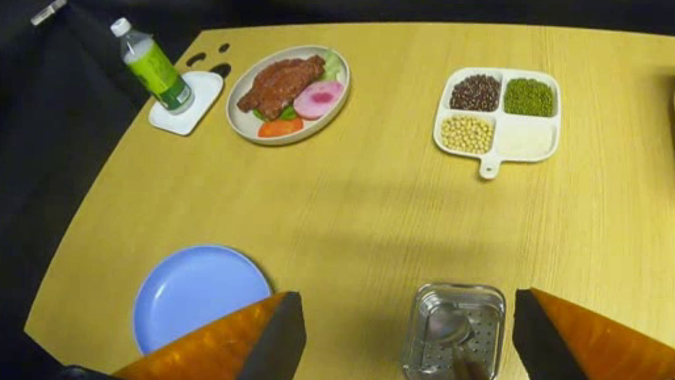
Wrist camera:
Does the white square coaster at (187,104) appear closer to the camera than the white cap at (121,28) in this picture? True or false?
False.
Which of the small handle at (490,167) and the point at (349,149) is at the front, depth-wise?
That's the small handle at (490,167).
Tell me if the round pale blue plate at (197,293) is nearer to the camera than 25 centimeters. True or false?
False.
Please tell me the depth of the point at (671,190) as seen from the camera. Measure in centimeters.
37.8 centimeters or so.
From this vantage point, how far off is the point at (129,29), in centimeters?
61.7 centimeters from the camera.
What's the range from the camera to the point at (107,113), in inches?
Maybe 42.3 inches.
